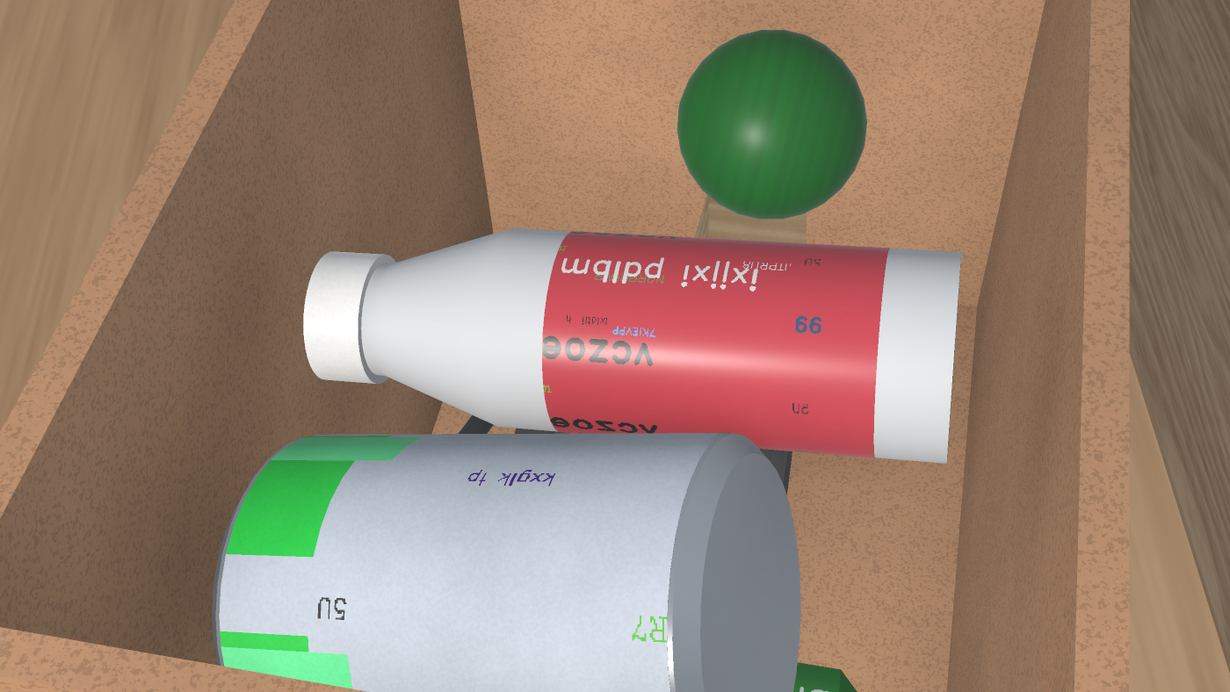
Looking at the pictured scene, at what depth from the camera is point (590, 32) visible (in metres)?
0.51

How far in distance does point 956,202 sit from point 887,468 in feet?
0.31

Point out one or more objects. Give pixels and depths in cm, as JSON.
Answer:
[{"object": "bottle", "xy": [657, 336], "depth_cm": 32.2}]

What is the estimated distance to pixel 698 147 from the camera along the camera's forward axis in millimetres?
455

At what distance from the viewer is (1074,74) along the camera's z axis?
36.0 cm

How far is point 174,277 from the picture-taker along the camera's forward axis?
32.7cm

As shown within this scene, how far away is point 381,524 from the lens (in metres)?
0.32

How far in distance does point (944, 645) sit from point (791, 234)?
0.14 m

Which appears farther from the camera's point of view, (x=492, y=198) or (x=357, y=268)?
(x=492, y=198)

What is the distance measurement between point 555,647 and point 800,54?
21.8cm

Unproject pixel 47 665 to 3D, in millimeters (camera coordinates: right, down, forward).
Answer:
(-93, 52, 254)

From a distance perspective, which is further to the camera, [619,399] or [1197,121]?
[1197,121]

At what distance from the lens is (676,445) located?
312 mm

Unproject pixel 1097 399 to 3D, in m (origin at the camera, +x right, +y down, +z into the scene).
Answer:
(0.087, 0.010, 0.279)

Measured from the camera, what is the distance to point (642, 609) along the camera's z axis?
288 millimetres

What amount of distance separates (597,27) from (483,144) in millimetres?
75

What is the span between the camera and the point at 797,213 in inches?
18.32

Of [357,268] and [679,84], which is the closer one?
[357,268]
